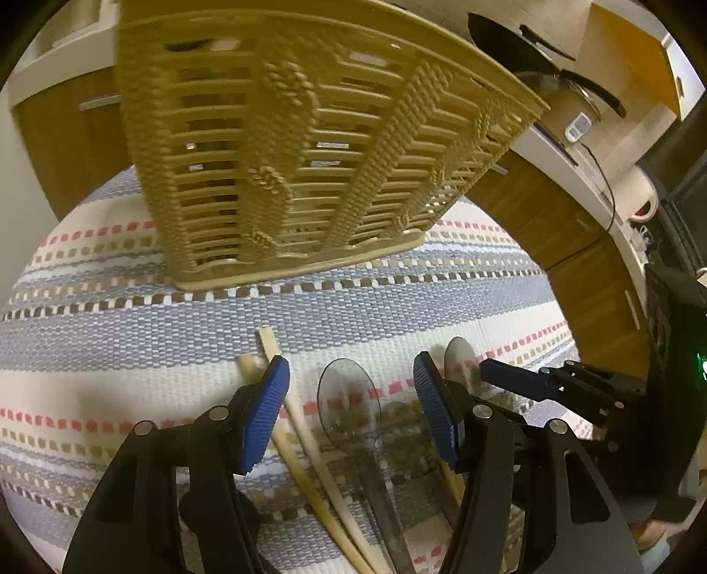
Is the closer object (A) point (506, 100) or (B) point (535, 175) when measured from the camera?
(A) point (506, 100)

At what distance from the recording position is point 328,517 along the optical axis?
10.7 cm

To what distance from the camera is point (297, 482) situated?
0.11 m

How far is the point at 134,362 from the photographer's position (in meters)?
0.11

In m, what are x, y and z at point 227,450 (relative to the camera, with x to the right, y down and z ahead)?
(-0.038, 0.048, 0.066)

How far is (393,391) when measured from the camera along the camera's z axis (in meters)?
0.15

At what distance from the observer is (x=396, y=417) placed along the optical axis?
14.7 cm

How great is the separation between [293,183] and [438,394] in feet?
0.31

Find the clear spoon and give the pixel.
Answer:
(348, 397)

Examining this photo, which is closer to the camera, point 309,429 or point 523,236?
point 309,429

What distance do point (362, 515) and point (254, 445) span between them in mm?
92

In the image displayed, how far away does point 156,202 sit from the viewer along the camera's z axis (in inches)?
2.96

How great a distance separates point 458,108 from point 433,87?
18 mm

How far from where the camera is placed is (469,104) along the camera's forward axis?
0.08 m

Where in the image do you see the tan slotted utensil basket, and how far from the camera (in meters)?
(309, 146), 0.080 meters

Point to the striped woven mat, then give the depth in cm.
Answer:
(132, 318), 11.5 cm

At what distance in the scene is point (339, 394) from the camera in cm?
14.2

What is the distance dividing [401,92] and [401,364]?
0.474 ft

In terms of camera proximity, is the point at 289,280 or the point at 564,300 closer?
the point at 289,280

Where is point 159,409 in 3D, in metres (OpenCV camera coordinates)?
(-0.099, 0.060, 0.103)
